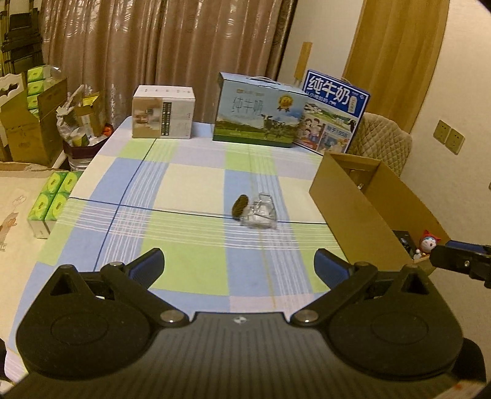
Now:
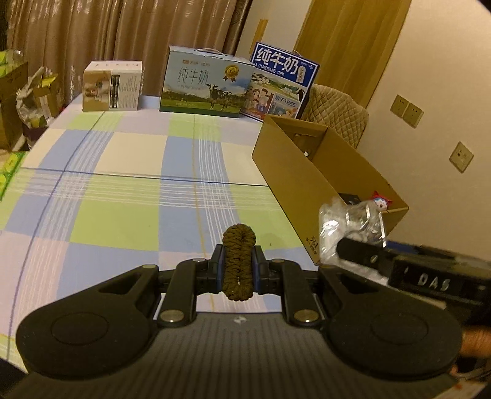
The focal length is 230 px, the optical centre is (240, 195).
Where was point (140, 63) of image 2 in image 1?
[191, 90]
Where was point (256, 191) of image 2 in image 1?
[315, 230]
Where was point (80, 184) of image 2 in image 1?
[139, 221]
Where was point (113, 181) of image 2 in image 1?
[175, 219]
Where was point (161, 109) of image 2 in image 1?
[214, 138]
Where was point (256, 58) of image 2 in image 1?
[308, 87]
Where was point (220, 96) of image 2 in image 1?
[274, 126]
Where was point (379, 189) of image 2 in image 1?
[429, 228]
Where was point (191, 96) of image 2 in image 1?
[246, 126]
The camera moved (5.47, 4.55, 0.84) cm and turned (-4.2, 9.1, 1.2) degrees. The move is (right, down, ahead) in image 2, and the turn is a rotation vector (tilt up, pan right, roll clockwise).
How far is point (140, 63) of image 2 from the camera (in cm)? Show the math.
In image 1: (191, 90)
Lens distortion: too large to triangulate
Depth by eye ≈ 59.3 cm
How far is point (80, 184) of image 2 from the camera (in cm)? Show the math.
In image 1: (139, 221)
Lens distortion: too large to triangulate
Depth by eye ≈ 35.9 cm
